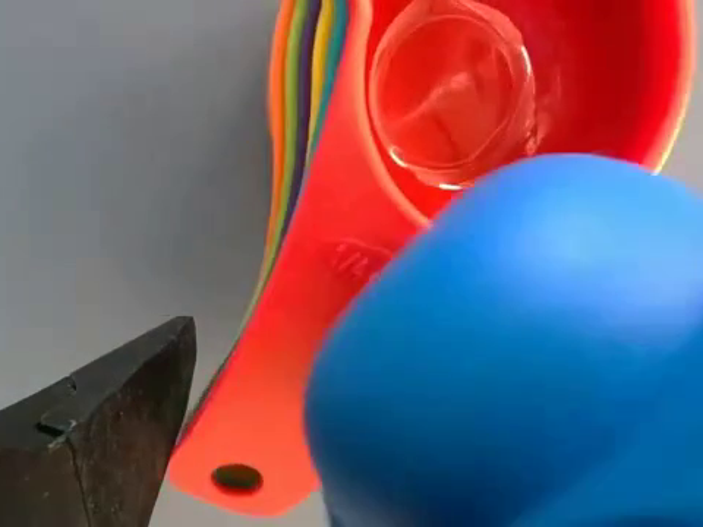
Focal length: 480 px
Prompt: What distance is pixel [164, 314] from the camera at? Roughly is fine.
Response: 127 mm

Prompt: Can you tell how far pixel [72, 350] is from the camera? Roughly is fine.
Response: 123 mm

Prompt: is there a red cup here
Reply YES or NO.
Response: YES

